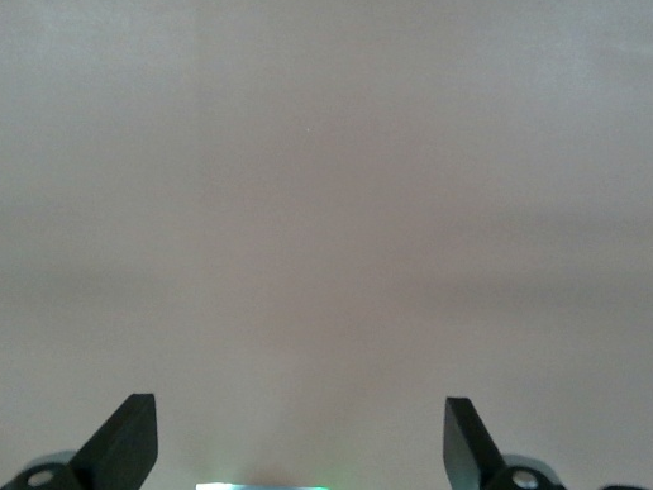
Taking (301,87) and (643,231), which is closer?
(301,87)

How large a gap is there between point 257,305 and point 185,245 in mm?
121

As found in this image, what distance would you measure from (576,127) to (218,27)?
0.436m

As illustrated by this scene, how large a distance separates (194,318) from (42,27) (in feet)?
1.275

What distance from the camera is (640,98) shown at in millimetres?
562

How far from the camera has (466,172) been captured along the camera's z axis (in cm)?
59.2

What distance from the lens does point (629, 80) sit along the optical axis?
55.6cm

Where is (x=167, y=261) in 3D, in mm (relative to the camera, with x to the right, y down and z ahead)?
(-203, 21, 632)

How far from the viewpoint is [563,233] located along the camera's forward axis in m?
0.614

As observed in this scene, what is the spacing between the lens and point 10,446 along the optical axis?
72.1 cm

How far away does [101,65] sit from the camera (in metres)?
0.561

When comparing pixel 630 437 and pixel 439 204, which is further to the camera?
pixel 630 437

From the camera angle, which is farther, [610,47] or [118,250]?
[118,250]

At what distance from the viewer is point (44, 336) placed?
2.187 feet

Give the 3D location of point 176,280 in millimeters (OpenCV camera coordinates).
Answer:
(-194, 45, 640)

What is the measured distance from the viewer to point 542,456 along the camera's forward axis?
2.354ft

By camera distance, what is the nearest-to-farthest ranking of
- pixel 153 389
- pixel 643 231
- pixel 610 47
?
1. pixel 610 47
2. pixel 643 231
3. pixel 153 389

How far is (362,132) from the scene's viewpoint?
57.9 centimetres

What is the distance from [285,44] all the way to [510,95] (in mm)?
269

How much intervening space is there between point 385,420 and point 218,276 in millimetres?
313

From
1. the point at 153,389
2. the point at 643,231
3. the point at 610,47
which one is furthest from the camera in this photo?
the point at 153,389

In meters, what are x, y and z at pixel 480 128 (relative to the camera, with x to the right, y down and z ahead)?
(0.184, -0.139, 0.576)

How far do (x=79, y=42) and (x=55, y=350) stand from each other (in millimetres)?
401
